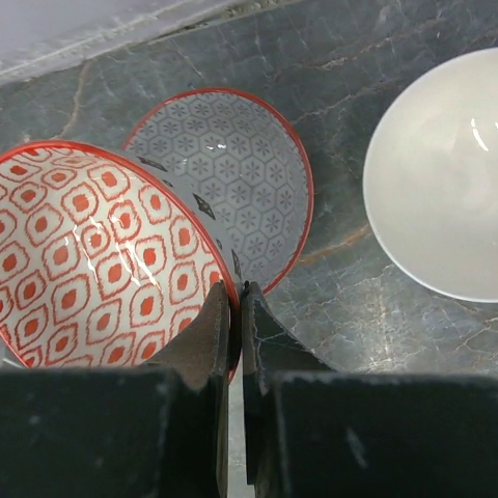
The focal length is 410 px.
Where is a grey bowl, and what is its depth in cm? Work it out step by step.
Location: (253, 156)
Edge pixels: (172, 97), (304, 242)
Size in the image = √((304 - 172)² + (242 - 97)²) = 196 px
Actual size ≈ 10.4 cm
Depth = focal length · actual size / size in the image = 410 · 10.4 / 196 = 21.8 cm
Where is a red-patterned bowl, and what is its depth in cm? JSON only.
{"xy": [88, 250], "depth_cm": 17.0}
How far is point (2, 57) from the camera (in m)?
0.28
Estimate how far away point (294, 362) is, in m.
0.08
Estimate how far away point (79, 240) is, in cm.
16.9
